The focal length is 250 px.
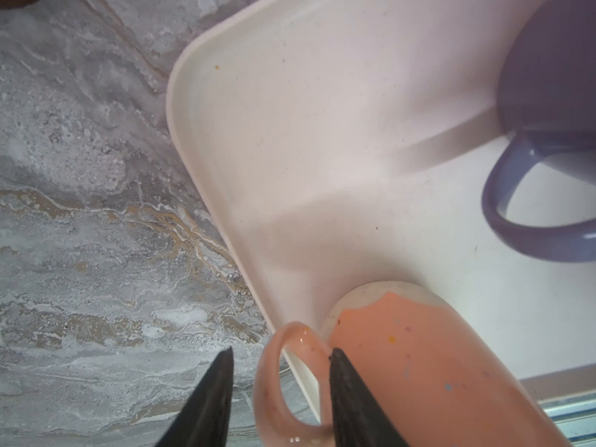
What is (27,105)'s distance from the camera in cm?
12.6

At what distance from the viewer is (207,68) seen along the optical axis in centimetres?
11.7

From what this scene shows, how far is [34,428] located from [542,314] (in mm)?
436

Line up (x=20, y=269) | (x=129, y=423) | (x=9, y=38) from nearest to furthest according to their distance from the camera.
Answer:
1. (x=9, y=38)
2. (x=20, y=269)
3. (x=129, y=423)

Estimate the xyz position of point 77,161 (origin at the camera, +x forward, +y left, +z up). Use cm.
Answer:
(13.7, 12.9, 3.4)

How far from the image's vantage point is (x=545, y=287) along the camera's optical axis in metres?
0.167

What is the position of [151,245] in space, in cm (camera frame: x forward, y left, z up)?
(15.7, 9.5, -1.3)

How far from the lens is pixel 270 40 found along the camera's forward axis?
0.115m

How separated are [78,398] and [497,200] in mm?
331

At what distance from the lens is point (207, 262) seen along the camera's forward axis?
162 mm

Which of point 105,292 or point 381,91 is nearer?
point 381,91

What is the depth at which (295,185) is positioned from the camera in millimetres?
141

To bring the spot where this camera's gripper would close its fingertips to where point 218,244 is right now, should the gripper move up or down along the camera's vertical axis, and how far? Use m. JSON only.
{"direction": "up", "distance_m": 0.037}

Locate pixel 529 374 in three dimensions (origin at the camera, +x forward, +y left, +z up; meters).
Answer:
(0.194, -0.165, -0.101)

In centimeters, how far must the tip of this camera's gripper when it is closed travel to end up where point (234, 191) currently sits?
8.6

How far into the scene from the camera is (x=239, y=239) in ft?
0.490

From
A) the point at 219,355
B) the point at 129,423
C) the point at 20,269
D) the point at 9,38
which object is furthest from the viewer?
the point at 129,423

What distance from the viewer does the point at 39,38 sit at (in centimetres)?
11.5

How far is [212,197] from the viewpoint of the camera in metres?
0.136

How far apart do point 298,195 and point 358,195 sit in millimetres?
34

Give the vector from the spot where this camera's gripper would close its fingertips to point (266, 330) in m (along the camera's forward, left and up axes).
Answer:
(0.089, 0.016, -0.023)

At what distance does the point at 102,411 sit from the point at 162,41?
0.285 meters

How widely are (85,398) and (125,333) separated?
0.090 metres

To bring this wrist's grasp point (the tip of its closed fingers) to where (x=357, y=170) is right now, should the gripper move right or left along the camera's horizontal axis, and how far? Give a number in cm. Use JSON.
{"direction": "right", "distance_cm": 3.9}

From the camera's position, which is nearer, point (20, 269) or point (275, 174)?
point (275, 174)

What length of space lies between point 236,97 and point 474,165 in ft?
0.422

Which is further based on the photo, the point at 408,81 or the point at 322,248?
the point at 322,248
